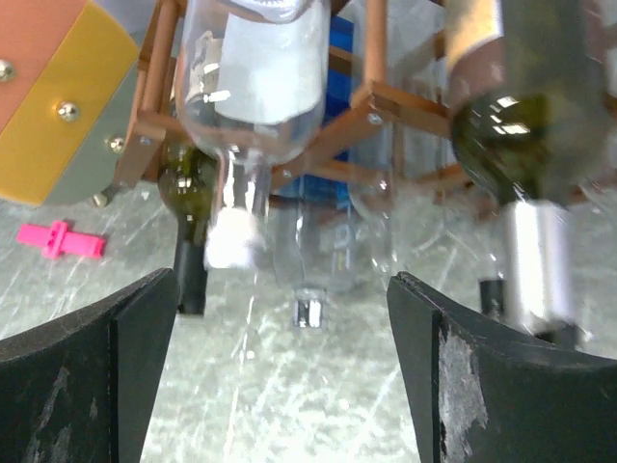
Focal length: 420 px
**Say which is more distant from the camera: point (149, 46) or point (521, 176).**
point (149, 46)

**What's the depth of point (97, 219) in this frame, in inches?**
22.4 inches

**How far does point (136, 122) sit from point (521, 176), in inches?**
9.1 inches

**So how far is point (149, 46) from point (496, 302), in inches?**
14.4 inches

